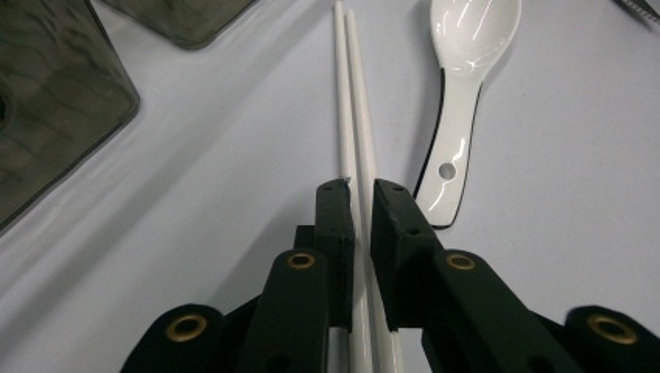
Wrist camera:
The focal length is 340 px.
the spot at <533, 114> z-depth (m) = 0.15
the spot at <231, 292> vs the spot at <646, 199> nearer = spot at <231, 292>
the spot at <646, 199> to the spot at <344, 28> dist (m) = 0.15
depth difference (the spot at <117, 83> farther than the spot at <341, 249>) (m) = 0.04
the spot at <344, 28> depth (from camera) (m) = 0.16
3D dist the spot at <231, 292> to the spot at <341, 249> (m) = 0.05
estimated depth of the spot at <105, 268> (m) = 0.11
